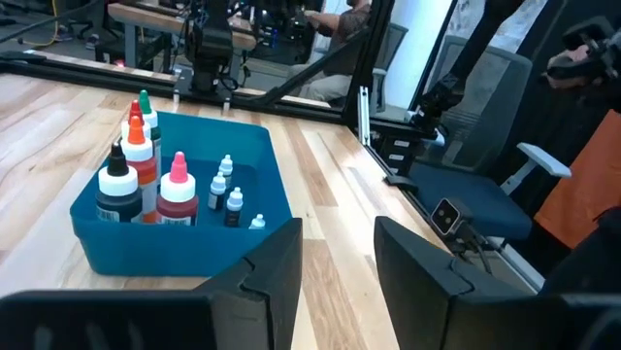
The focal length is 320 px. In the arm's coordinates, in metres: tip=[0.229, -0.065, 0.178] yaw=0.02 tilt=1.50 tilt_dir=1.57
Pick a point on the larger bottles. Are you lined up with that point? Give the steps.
Larger bottles: at (122, 190)
Going straight down, the gripper lands: below the image
Gap right in the image: about -0.147 m
Gap up in the image: about 0.134 m
Image right, in the arm's axes = (cos(yaw), sin(yaw)) = (cos(0.02), sin(0.02)) = (1.000, 0.020)
Image up, in the arm's axes = (-sin(yaw), cos(yaw)) = (-0.020, 1.000)
Move = gap right * image right + gap up * image up = -0.147 * (1.000, 0.020) + 0.134 * (-0.020, 1.000) = (-0.150, 0.131) m
Goal = tip + move = (0.229, -0.065) + (-0.150, 0.131) = (0.079, 0.066) m
Length of the move = sqrt((-0.150)^2 + 0.131^2) = 0.199 m
Lined up (within 0.02 m)? 0.199 >= 0.02, so no
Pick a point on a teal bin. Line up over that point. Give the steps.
Teal bin: at (194, 247)
Going straight down, the gripper lands: below the image
Gap right in the image: about -0.087 m
Gap up in the image: about 0.141 m
Image right, in the arm's axes = (cos(yaw), sin(yaw)) = (cos(0.02), sin(0.02)) = (1.000, 0.020)
Image up, in the arm's axes = (-sin(yaw), cos(yaw)) = (-0.020, 1.000)
Move = gap right * image right + gap up * image up = -0.087 * (1.000, 0.020) + 0.141 * (-0.020, 1.000) = (-0.090, 0.139) m
Goal = tip + move = (0.229, -0.065) + (-0.090, 0.139) = (0.139, 0.074) m
Length of the move = sqrt((-0.090)^2 + 0.139^2) = 0.166 m
Lined up before the move (within 0.02 m)? 0.166 >= 0.02, so no
